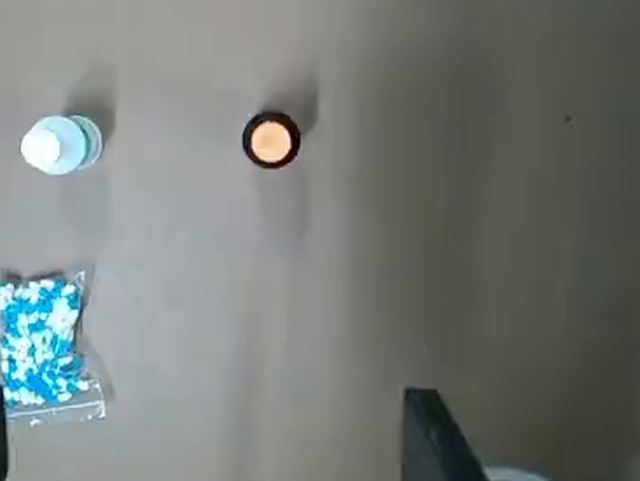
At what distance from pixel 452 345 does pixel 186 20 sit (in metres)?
0.366

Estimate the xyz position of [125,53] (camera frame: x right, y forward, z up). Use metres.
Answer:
(-0.168, 0.560, 0.161)

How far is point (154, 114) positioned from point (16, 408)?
297 millimetres

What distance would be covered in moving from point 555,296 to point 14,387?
487mm

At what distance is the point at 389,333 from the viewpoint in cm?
61.7

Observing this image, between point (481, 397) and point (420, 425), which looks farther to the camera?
point (481, 397)

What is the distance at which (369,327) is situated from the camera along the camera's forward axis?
2.017 ft

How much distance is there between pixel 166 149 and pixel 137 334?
0.168 metres

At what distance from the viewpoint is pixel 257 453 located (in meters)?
0.628

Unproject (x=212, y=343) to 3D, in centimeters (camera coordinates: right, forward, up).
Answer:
(-9.7, 60.9, -9.1)

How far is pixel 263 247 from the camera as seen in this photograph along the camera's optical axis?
0.597 metres

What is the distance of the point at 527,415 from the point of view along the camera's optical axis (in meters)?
0.637

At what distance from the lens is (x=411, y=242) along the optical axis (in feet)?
1.982

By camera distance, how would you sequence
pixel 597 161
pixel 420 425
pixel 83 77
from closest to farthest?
pixel 420 425
pixel 83 77
pixel 597 161

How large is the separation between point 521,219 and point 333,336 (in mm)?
192

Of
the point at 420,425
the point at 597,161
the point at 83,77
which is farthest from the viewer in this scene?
the point at 597,161

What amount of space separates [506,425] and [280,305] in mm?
227

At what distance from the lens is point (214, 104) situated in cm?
57.2

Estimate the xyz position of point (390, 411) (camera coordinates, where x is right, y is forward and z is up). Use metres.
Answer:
(0.061, 0.629, -0.151)

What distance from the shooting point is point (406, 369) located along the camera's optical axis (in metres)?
0.623

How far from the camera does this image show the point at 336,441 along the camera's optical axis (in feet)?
2.069

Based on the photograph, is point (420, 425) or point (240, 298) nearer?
point (420, 425)
